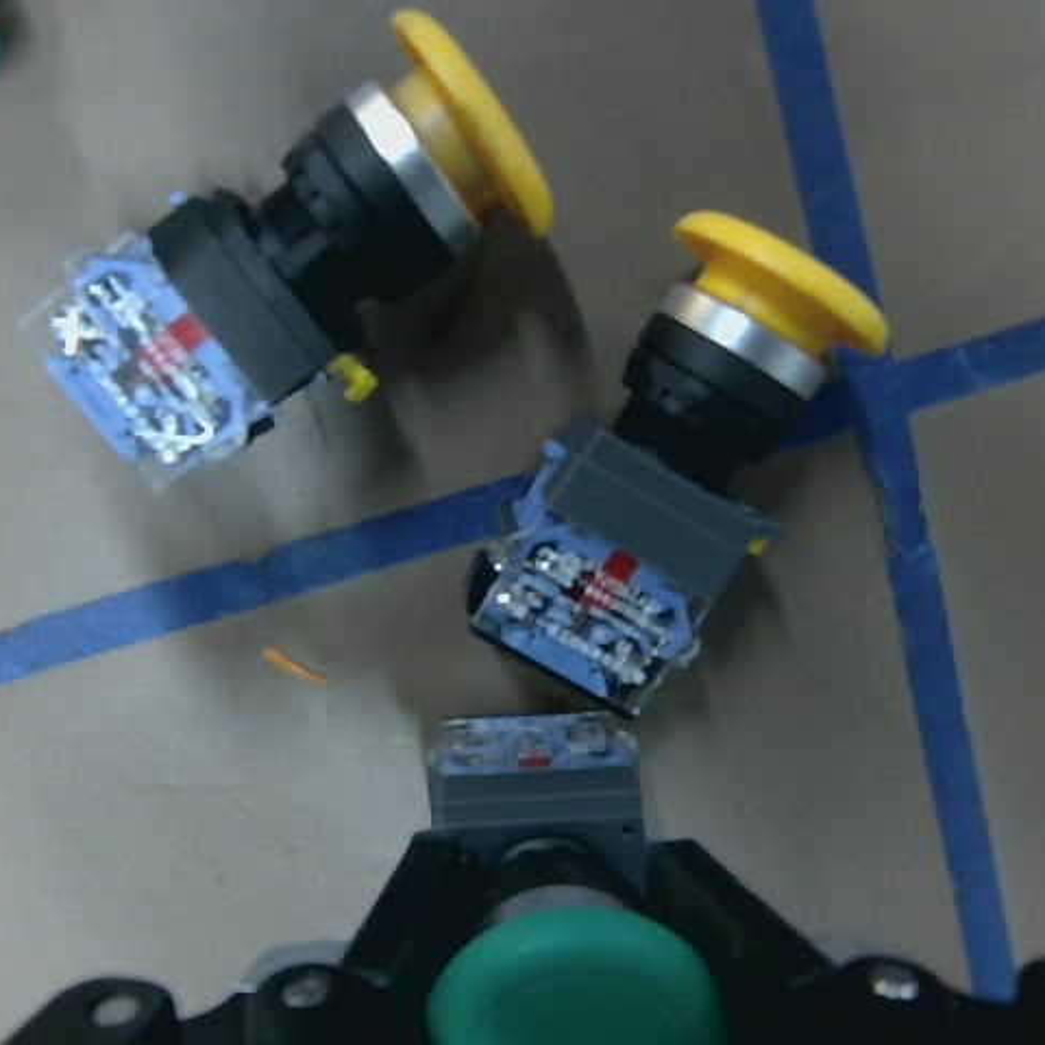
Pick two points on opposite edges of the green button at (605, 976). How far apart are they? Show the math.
Physical size ≈ 3.0 cm
Endpoints: (443, 976), (710, 976)
Apparent size = 710 − 443 = 267 px
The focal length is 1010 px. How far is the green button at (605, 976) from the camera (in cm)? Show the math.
Depth = focal length × physical size ÷ apparent size = 1010 × 3.0 ÷ 267 = 11.3 cm
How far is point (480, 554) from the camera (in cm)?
18.1
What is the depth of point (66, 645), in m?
0.19
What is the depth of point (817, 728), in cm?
20.1
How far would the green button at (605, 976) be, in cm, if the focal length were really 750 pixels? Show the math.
Depth = focal length × physical size ÷ apparent size = 750 × 3.0 ÷ 267 = 8.4 cm
